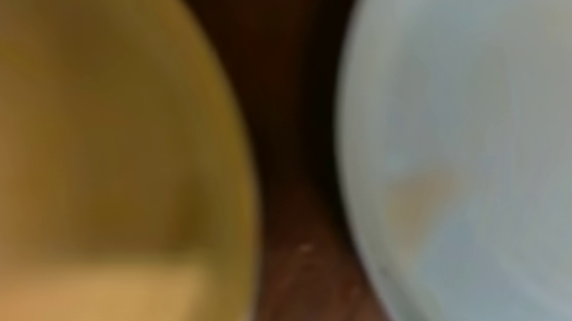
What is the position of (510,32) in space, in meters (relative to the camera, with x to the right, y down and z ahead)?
(0.067, -0.038, 0.168)

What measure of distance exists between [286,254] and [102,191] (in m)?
0.050

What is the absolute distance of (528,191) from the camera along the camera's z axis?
0.164 metres

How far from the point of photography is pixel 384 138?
0.164 m

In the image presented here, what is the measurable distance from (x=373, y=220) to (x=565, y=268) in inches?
2.41

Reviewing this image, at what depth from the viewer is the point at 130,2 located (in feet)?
0.493

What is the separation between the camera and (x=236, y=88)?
0.164m

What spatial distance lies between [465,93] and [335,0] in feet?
0.149

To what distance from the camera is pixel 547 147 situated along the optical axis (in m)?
0.165

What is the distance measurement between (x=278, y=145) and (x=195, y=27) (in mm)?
38

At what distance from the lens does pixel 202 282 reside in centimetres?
15.0

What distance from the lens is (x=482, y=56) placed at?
0.548 ft

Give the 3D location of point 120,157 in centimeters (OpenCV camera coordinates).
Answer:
(-4.1, 0.0, 15.6)

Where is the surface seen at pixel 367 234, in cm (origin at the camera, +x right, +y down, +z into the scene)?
(2.4, 2.1, 16.2)

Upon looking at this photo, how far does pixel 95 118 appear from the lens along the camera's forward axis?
0.515ft

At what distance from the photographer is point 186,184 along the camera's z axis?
153 mm

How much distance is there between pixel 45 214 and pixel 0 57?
4.0 cm

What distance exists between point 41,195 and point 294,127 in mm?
66
